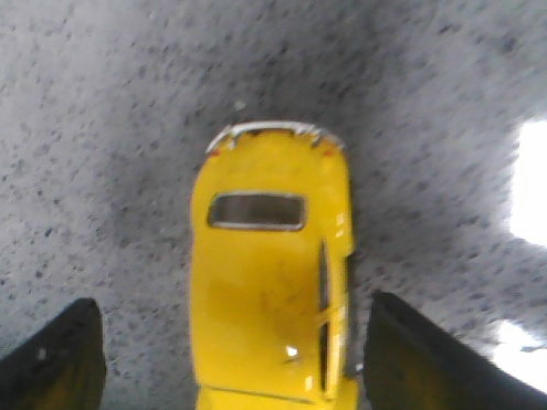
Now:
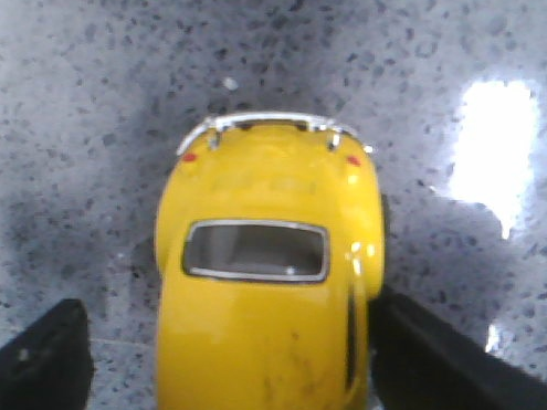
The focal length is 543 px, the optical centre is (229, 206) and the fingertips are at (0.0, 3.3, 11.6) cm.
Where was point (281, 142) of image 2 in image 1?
[277, 142]
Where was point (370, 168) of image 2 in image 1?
[340, 160]
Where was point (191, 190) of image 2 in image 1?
[215, 174]
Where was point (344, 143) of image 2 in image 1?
[322, 143]
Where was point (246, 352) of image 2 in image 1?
[248, 275]
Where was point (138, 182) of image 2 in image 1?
[175, 176]
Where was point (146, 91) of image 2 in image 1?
[180, 111]
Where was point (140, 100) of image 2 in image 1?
[176, 117]
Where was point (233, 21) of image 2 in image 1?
[240, 62]
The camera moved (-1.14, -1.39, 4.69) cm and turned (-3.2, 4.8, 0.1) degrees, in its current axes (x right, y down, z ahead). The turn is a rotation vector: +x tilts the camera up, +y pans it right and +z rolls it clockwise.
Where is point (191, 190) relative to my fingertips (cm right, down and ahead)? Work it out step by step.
Match in image 1: (215, 174)
Lens distortion: small
Without the rotation = (215, 174) rotated by (3.2, -4.8, -0.1) degrees = (169, 143)
Shift in y = 143 - 190 = -47 px
Pixels from centre = 143 - 206 = -63 px
Depth = (focal length * move down - pixels from centre * move ahead) / shift = (543 * (-1.39) - (-63) * 4.69) / (-47) = (-754.77 - (-295.47)) / (-47) = -459.3 / (-47) = 9.8 cm
Right of the camera = (x - centre x) * depth / focal length = (191 - 229) * 9.8 / 543 = -0.7 cm
Down from the camera = (y - centre y) * depth / focal length = (190 - 206) * 9.8 / 543 = -0.3 cm
Offset = (right, down, depth) - fingertips = (-0.7, -0.3, 9.8) - (0.0, 3.3, 11.6) = (-0.7, -3.6, -1.8) cm
Is that point where the fingertips would close? no
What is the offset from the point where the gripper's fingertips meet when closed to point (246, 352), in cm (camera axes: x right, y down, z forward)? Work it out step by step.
Match in image 1: (248, 275)
Lens distortion: small
Without the rotation = (248, 275) rotated by (3.2, -4.8, -0.1) degrees = (203, 244)
Shift in y = 244 - 352 = -108 px
Pixels from centre = 244 - 206 = 38 px
Depth = (focal length * move down - pixels from centre * move ahead) / shift = (543 * (-1.39) - 38 * 4.69) / (-108) = (-754.77 - 178.22) / (-108) = -932.99 / (-108) = 8.6 cm
Right of the camera = (x - centre x) * depth / focal length = (246 - 229) * 8.6 / 543 = 0.3 cm
Down from the camera = (y - centre y) * depth / focal length = (352 - 206) * 8.6 / 543 = 2.3 cm
Offset = (right, down, depth) - fingertips = (0.3, 2.3, 8.6) - (0.0, 3.3, 11.6) = (0.3, -1.0, -3.0) cm
Is that point where the fingertips would close? no
